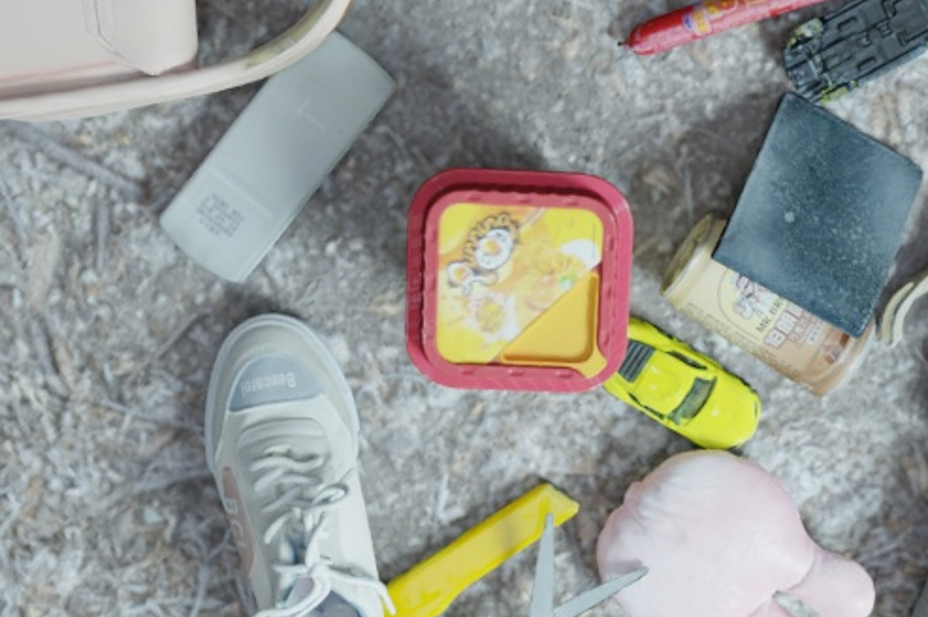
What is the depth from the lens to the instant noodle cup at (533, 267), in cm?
93.5
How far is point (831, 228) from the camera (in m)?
0.961
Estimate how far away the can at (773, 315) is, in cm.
98.6
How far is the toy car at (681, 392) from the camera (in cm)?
100.6
